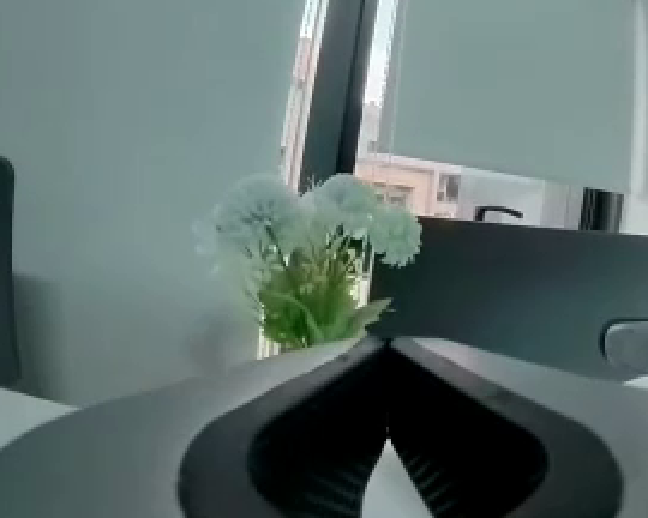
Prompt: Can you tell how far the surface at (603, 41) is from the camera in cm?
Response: 57.7 centimeters.

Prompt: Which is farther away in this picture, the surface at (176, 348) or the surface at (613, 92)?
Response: The surface at (613, 92).

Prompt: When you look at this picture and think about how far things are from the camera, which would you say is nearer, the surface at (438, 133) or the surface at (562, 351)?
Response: The surface at (562, 351).

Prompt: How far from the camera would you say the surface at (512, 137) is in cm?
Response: 59.3 centimeters.

